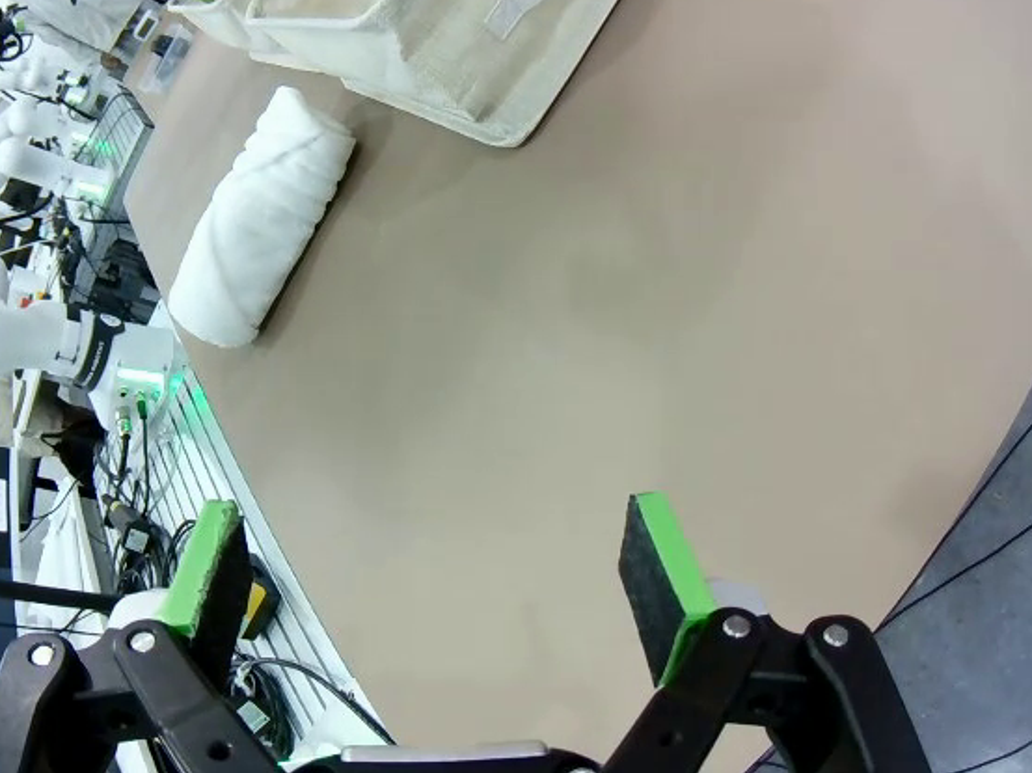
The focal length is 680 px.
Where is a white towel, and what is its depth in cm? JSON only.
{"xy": [261, 216], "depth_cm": 51.4}
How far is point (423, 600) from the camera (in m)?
0.366
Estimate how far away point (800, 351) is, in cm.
25.9
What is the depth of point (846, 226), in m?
0.255
